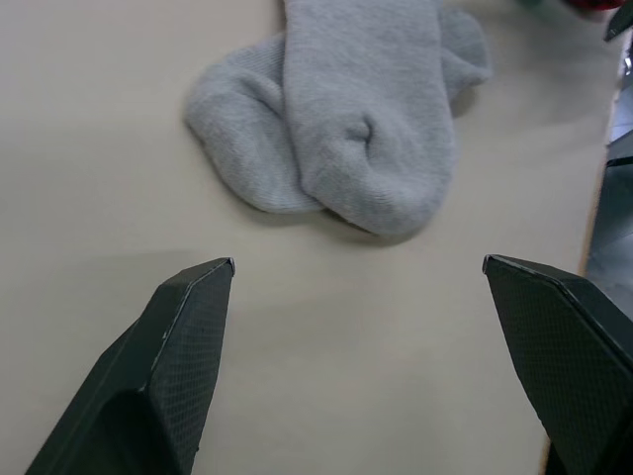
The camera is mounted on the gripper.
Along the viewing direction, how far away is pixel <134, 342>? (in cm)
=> 6.2
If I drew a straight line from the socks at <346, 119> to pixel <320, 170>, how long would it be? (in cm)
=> 2.8
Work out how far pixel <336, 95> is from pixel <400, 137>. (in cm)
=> 3.0
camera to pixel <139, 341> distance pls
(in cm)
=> 6.2
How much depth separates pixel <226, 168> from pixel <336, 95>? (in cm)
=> 2.2
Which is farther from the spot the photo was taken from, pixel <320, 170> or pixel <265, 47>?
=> pixel <265, 47>
